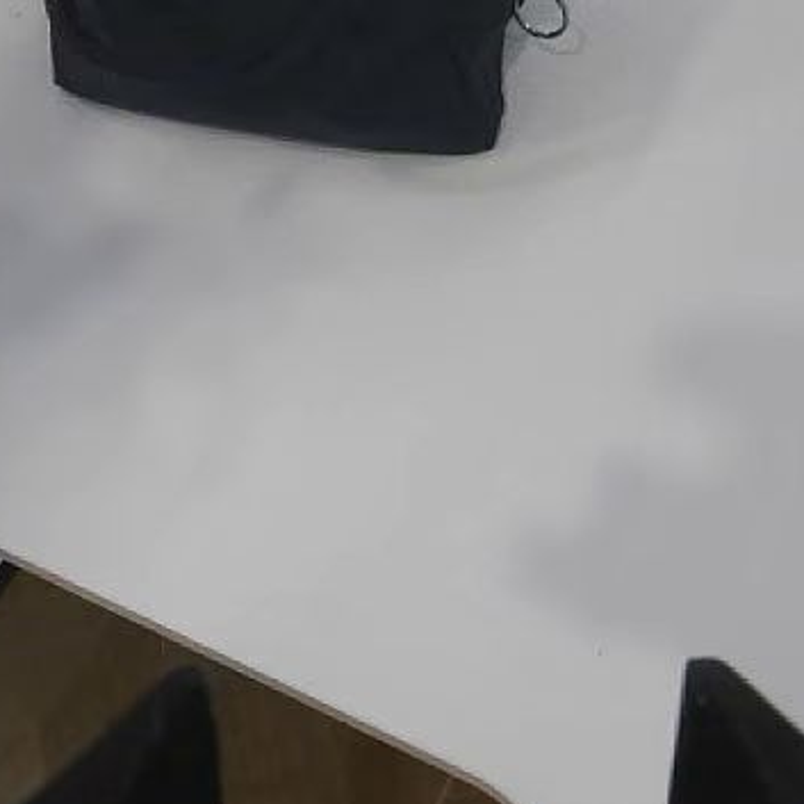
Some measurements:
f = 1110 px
Input: What is the lateral distance, with direction, from the gripper tips to the bag at column 351, row 74? No need to be exact.
Output: Left 31 millimeters.
Input: Measured only along the gripper's pointing direction, how far away from the fingertips is the bag at column 351, row 74? No need to be exact.
Output: 438 millimeters.
Input: Going by the picture from the wrist, should the gripper shift up or shift down to point at the bag at column 351, row 74?
Output: Up.
